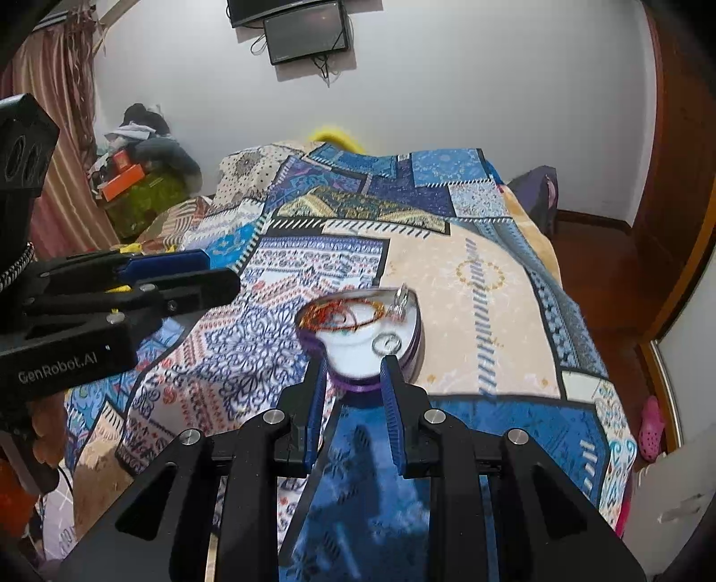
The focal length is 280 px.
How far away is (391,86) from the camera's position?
106.6 centimetres

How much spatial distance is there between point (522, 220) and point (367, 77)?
1.115 meters

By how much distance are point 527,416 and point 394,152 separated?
1.459 metres

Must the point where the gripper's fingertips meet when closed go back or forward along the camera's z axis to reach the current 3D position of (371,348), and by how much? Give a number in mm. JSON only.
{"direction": "forward", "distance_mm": 71}

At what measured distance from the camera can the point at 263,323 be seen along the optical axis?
0.858 ft

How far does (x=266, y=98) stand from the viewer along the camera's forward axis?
1179 millimetres

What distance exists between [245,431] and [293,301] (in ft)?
0.715

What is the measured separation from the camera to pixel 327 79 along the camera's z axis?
1086 mm

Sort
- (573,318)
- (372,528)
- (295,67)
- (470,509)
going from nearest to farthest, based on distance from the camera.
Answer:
(470,509), (372,528), (573,318), (295,67)

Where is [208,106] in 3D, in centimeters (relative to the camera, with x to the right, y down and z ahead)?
(-83.5, -113.2, 121.2)

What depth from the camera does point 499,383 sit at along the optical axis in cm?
17.0

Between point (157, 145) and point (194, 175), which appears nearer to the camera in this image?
point (157, 145)

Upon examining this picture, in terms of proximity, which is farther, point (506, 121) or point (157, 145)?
point (157, 145)

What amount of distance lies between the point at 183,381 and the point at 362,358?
153mm

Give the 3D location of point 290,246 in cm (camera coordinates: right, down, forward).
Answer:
(-7.4, -6.3, 34.3)

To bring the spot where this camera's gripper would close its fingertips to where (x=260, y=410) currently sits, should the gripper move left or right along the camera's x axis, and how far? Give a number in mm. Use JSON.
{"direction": "left", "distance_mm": 69}

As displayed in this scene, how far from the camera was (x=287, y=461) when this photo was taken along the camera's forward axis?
6.4cm

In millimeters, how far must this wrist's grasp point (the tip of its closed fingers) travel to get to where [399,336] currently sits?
82

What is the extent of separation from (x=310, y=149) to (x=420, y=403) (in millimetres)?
824

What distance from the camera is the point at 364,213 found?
0.362 metres

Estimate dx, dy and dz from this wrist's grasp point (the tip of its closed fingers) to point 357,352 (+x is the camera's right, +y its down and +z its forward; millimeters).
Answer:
(5, 3, 63)

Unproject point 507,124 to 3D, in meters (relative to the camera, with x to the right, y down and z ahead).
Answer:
(0.835, -0.899, 1.062)

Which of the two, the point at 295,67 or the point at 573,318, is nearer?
the point at 573,318

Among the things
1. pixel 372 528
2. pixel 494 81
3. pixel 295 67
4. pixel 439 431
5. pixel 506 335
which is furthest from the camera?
pixel 295 67

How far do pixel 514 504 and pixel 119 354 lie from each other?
0.121m

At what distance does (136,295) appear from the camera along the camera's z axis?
0.270 feet

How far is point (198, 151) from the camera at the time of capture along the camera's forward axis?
56.23 inches
